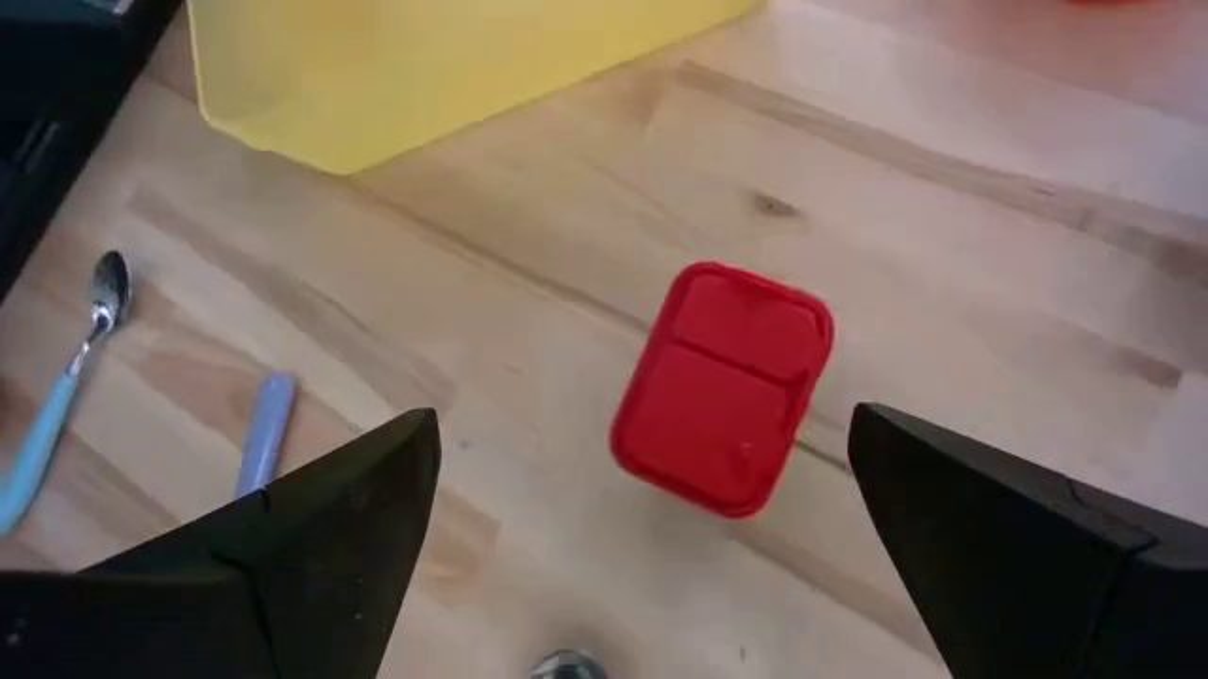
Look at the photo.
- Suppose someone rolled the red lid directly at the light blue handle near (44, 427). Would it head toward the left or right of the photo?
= left
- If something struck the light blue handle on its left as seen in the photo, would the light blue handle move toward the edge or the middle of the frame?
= the middle
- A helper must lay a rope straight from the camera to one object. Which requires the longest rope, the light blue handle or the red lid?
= the light blue handle
